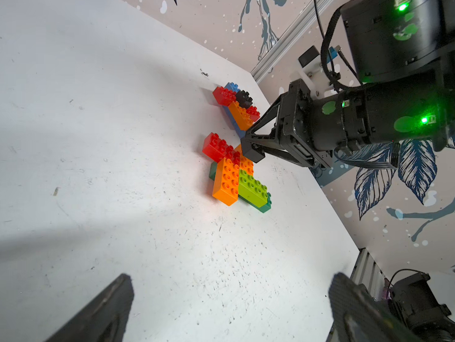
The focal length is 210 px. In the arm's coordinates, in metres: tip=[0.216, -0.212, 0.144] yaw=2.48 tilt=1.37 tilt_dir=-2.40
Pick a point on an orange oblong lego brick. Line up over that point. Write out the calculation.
Orange oblong lego brick: pixel (226, 182)
Where the gripper would land: (121, 335)
Error right in the image ≈ 0.067 m
Error up in the image ≈ 0.164 m
Image right, in the arm's axes = (cos(yaw), sin(yaw)) = (cos(2.48), sin(2.48)) = (-0.789, 0.614)
Image up, in the arm's axes = (-sin(yaw), cos(yaw)) = (-0.614, -0.789)
Move = error right · image right + error up · image up = 0.067 · (-0.789, 0.614) + 0.164 · (-0.614, -0.789) = (-0.154, -0.088) m
Target = tip + move = (0.216, -0.212) + (-0.154, -0.088) = (0.062, -0.300) m
Length of the move = √((-0.154)² + (-0.088)²) = 0.177 m
Lined up before the move (within 0.02 m)? 0.177 ≥ 0.02, so no
